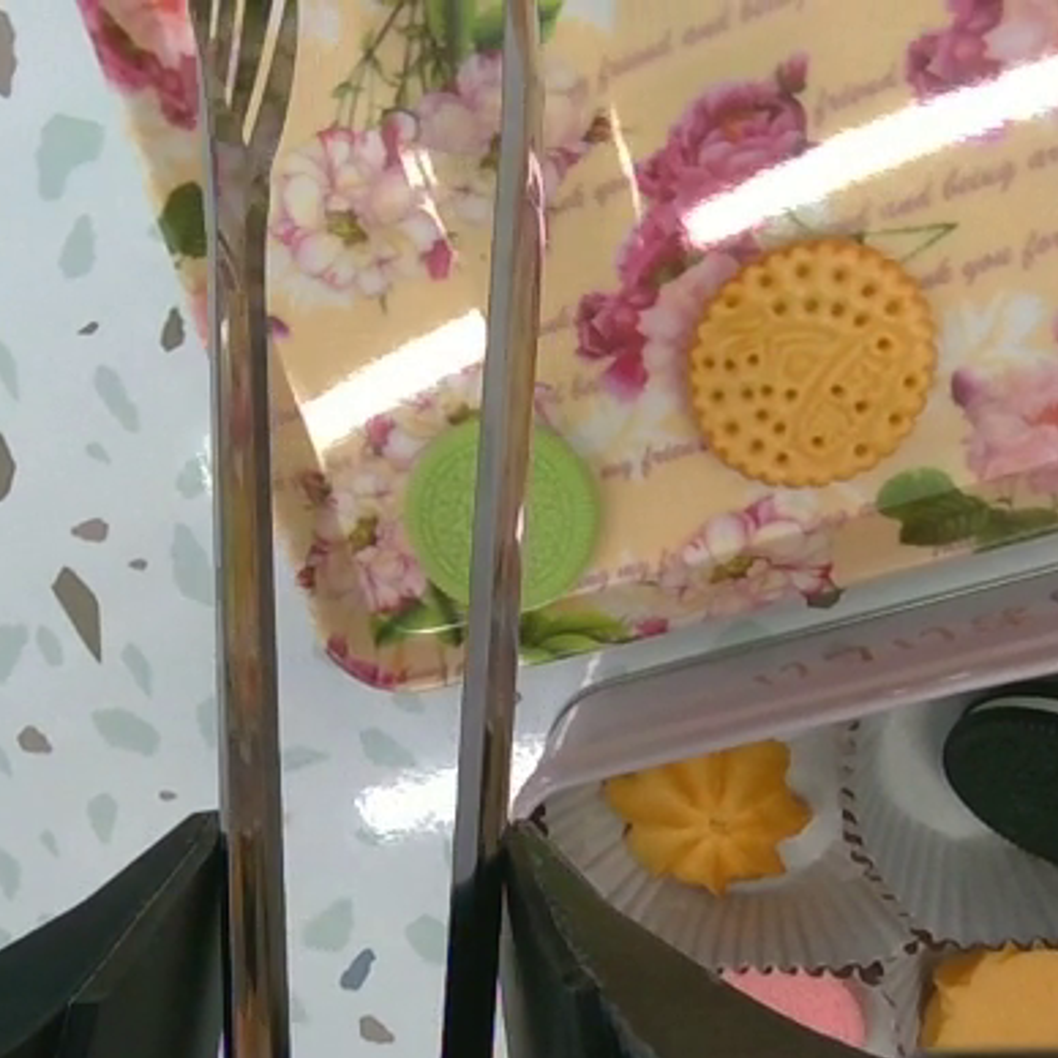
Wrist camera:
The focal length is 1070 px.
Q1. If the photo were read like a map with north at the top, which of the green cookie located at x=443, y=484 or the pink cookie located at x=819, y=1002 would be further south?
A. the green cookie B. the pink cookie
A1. B

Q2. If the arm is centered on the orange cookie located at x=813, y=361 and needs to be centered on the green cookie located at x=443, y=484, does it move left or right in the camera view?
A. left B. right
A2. A

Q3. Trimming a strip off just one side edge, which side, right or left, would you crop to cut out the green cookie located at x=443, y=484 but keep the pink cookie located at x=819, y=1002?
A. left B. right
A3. A

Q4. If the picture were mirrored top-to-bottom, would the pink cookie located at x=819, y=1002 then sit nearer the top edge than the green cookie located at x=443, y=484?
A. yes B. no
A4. A

